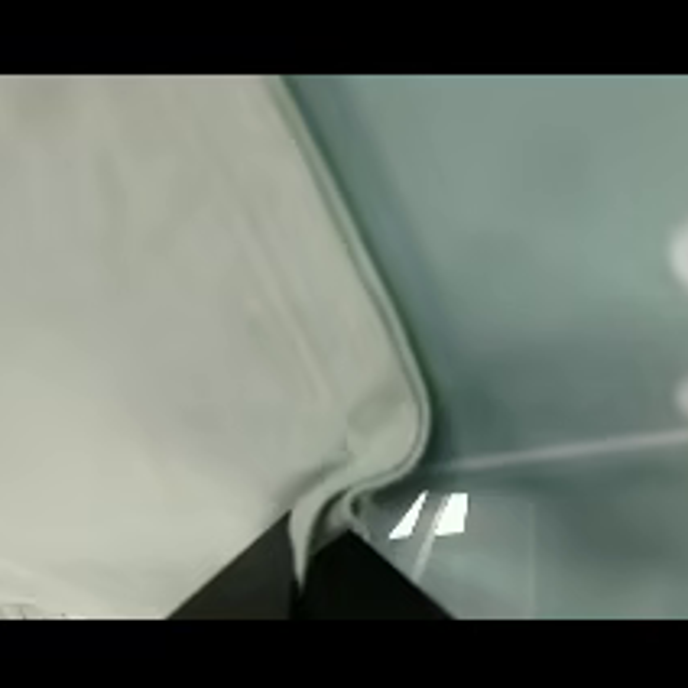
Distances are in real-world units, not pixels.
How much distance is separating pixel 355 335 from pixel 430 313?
0.017m

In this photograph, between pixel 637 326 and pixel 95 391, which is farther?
pixel 95 391

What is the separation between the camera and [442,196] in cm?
12.8

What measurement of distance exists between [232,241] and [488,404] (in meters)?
0.061

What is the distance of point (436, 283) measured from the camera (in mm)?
139

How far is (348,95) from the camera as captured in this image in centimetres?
12.8

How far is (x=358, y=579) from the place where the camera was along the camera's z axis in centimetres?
14.6

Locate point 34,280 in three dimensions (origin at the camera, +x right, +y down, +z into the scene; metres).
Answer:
(-0.079, -0.016, 0.188)

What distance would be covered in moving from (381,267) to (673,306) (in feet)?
0.166

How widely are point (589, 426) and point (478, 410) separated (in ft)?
0.069

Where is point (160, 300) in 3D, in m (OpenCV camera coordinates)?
(-0.042, -0.010, 0.171)

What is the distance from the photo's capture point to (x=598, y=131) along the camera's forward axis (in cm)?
11.2

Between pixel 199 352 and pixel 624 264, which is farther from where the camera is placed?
pixel 199 352

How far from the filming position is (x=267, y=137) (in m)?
0.139

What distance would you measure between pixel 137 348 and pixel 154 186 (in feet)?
0.148

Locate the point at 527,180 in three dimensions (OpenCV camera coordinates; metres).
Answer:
(0.029, -0.026, 0.120)

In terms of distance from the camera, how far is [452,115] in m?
0.120

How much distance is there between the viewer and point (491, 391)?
146mm

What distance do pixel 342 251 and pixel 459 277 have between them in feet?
0.077

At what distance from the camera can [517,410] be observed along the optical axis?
145mm
